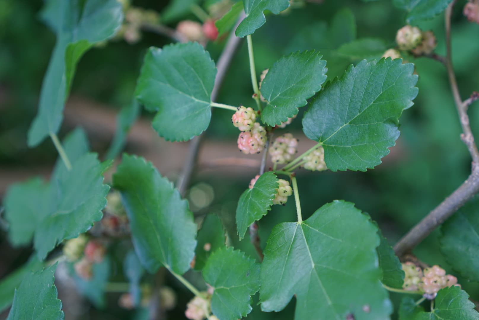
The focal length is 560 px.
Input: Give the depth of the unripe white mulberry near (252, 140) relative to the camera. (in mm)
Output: 219
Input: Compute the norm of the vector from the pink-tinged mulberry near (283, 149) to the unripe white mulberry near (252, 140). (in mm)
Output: 19
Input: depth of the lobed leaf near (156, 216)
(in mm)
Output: 245
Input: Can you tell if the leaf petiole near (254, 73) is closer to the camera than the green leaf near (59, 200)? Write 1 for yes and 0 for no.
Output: 1
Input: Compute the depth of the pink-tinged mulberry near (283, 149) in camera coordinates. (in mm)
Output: 232
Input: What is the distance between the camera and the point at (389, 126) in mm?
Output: 205
